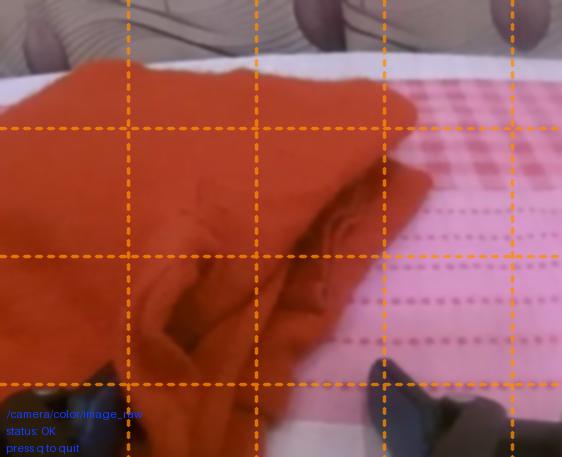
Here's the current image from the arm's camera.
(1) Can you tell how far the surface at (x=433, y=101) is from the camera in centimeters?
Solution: 35.5
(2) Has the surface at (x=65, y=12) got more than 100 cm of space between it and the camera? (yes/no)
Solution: no
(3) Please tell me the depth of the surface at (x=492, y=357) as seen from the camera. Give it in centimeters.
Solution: 16.5
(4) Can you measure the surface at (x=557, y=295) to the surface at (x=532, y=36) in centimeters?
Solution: 32.5
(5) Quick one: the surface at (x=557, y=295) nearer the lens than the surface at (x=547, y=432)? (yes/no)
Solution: no
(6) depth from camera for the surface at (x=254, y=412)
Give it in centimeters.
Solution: 15.3
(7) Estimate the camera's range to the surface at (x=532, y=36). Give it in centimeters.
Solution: 42.7
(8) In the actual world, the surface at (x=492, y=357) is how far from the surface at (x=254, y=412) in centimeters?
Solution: 7.6
